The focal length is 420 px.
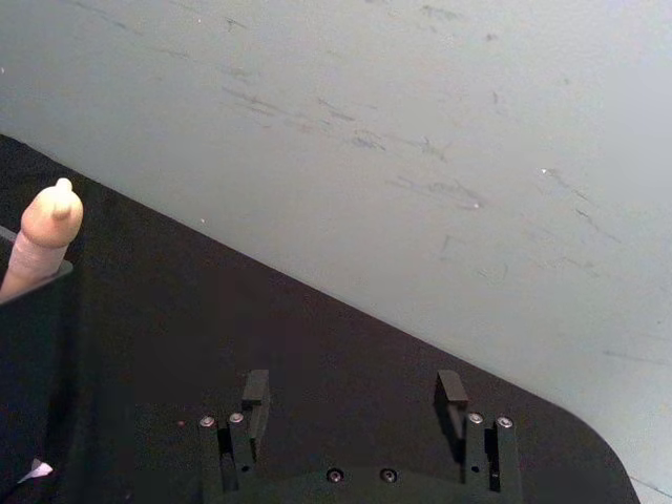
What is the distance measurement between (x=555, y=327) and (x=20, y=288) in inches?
16.54

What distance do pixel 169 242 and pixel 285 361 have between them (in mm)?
184

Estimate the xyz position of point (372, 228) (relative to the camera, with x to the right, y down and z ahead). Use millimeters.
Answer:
(38, -24, 416)

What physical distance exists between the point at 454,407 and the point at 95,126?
489mm

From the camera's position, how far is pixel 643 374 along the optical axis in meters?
0.40

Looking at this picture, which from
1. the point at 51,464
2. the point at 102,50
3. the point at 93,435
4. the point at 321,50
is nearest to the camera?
the point at 51,464

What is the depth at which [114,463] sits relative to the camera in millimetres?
233

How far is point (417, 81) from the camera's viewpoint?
357 millimetres

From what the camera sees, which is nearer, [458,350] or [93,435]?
[93,435]

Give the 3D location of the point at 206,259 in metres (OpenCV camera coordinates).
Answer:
(-0.130, 0.008, 0.422)

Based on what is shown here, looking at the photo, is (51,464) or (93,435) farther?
(93,435)

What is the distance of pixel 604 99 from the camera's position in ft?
1.06

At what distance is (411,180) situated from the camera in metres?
0.39

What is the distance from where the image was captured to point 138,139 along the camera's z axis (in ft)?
1.49

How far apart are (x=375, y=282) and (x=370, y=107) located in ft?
0.58

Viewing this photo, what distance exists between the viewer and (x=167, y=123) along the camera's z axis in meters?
0.44

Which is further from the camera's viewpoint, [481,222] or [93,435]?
[481,222]

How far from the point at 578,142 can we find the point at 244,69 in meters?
0.31

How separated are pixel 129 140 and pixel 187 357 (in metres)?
0.28

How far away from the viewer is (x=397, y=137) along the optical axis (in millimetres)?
378

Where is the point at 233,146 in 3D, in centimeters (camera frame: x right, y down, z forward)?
(-10.4, -10.9, 42.6)

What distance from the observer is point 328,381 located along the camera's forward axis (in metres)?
0.34

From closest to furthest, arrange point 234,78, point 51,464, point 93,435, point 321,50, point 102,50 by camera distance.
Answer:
point 51,464
point 93,435
point 321,50
point 234,78
point 102,50
